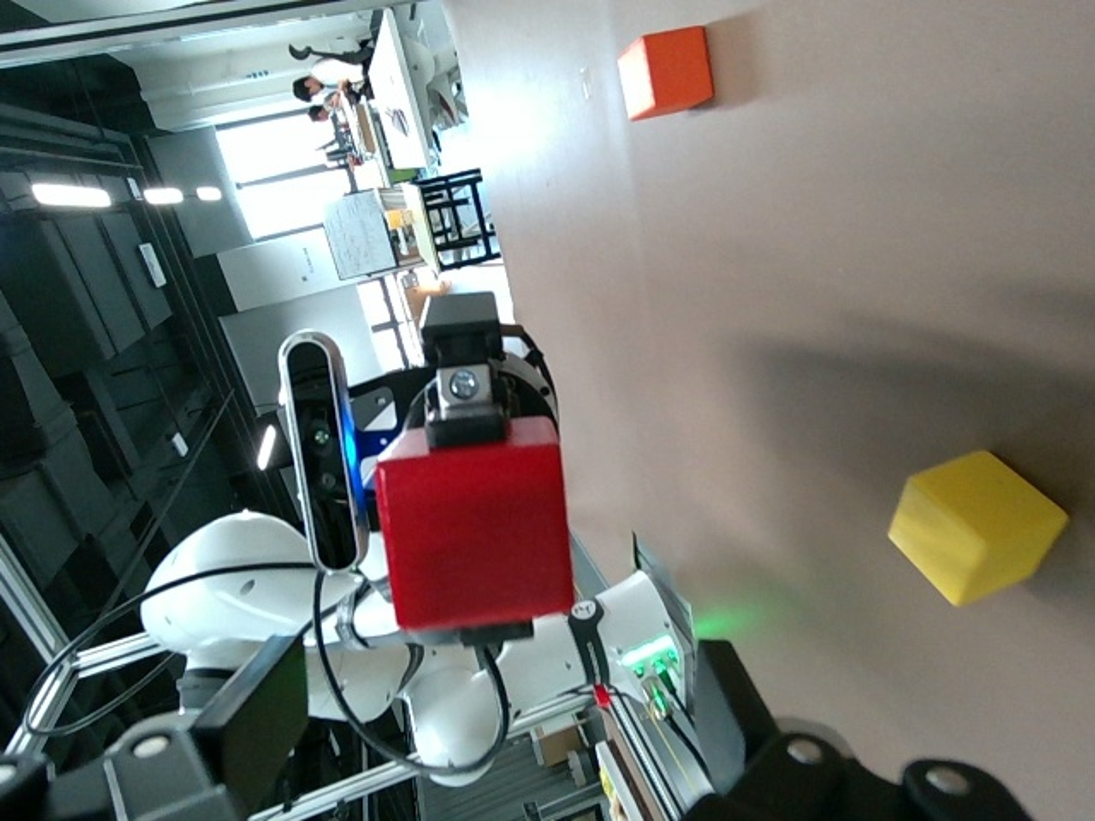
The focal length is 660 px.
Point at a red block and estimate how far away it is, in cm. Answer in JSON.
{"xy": [474, 529], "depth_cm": 25.5}
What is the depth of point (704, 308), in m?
0.596
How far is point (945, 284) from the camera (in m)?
0.333
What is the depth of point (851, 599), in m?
0.498
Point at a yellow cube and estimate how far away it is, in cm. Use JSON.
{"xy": [976, 525], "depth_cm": 30.1}
